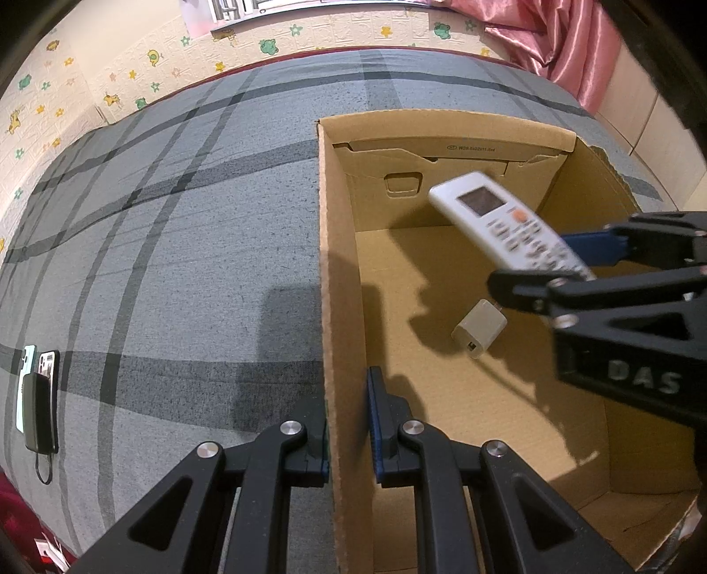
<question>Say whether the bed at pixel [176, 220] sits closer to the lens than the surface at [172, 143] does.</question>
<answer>yes</answer>
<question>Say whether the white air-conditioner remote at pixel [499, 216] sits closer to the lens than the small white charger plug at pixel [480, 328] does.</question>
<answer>yes</answer>
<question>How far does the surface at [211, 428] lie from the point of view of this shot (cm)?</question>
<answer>about 17.4 cm</answer>
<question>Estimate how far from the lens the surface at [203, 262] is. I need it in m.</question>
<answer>about 0.244 m</answer>
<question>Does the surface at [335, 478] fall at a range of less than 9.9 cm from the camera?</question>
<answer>yes</answer>
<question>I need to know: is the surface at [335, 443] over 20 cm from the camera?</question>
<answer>no</answer>
